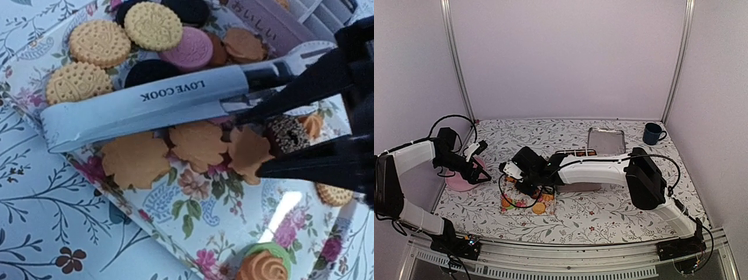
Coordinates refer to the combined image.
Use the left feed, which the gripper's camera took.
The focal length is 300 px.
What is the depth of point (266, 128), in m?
0.233
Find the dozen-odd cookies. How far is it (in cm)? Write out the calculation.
Location: (134, 159)
Edge pixels: (104, 169), (165, 156)
Size in the image = √((165 - 104)² + (169 - 156)²) = 62 px
True size ≈ 4.0 cm
Distance from the camera = focal length · true size / size in the image = 300 · 4.0 / 62 = 19.4 cm
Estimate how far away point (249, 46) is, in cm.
23.9
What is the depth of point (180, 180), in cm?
20.9
